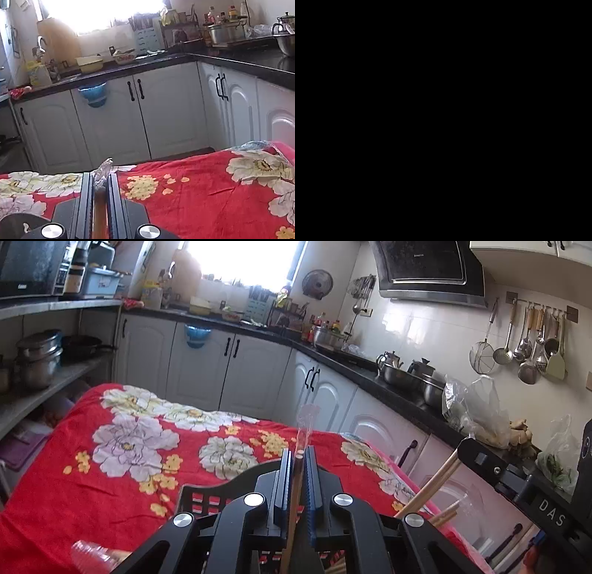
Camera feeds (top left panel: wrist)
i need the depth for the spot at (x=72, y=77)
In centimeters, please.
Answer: ~181.0 cm
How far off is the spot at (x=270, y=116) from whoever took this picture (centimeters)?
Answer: ~71.2 cm
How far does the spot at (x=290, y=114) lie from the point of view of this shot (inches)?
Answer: ~22.9 in
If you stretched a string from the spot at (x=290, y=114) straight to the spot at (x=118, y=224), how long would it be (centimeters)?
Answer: ~62.9 cm
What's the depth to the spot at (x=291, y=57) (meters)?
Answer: ~0.675 m
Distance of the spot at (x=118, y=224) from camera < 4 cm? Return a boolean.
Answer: false
